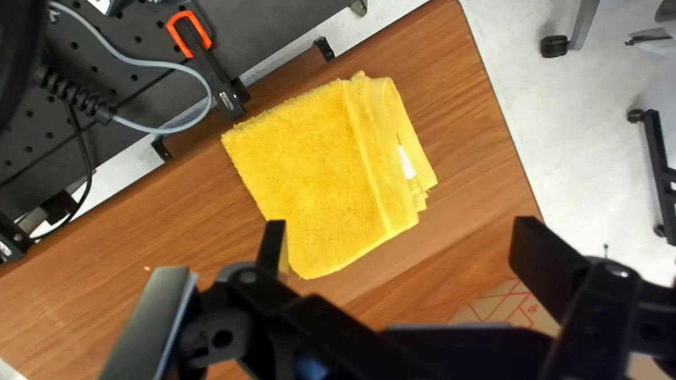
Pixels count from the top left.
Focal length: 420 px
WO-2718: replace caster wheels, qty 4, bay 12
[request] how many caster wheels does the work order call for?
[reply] 4 caster wheels
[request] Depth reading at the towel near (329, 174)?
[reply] 414 mm
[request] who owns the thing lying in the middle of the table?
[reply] Can't tell from the photo.
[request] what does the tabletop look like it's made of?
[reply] Wood, or a wood-look laminate.
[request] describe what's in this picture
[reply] A folded yellow cloth lies on a wood-grain table below a dark gripper, with a dark perforated board and a grey cable at the upper left and a pale floor at the right.
